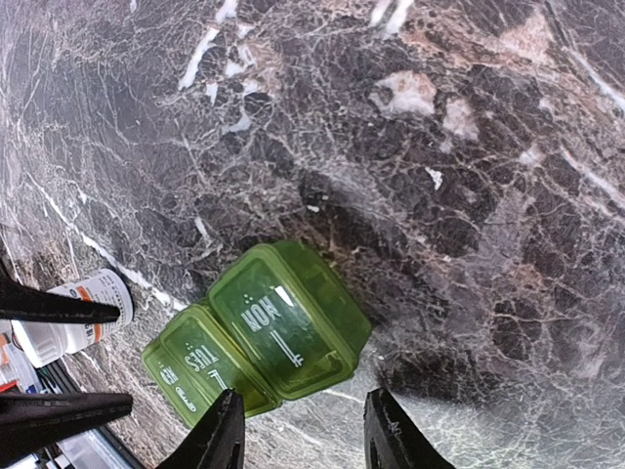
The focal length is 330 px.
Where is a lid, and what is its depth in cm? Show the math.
Position in the image: (264, 307)
Endpoints: (233, 266), (323, 387)
Size in pixels = √((323 − 233)² + (387 − 266)²) = 151 px
Actual size ≈ 3.9 cm
Depth = focal length × actual size ÷ size in pixels = 330 × 3.9 ÷ 151 = 8.5 cm
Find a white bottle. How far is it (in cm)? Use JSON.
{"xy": [44, 341], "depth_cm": 10.8}
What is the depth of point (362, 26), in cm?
7.7
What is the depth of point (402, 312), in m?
0.091
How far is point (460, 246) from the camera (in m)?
0.080
